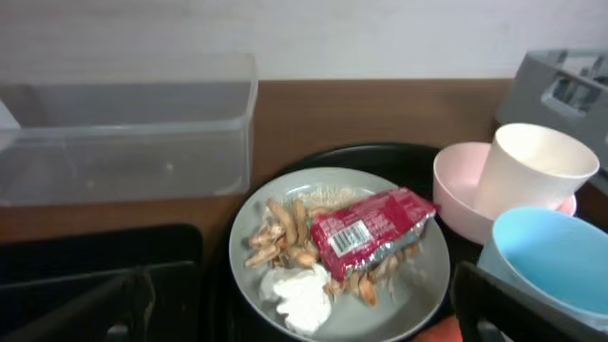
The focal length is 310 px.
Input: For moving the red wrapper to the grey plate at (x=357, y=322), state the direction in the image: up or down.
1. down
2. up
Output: 1.
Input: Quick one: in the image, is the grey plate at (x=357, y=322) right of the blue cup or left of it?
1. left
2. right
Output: 1.
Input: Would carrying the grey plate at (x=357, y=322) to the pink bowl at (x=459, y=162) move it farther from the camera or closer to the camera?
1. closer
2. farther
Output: 2.
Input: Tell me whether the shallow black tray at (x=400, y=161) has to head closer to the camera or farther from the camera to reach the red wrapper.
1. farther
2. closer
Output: 2.
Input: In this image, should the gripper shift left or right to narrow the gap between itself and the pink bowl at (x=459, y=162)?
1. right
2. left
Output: 1.
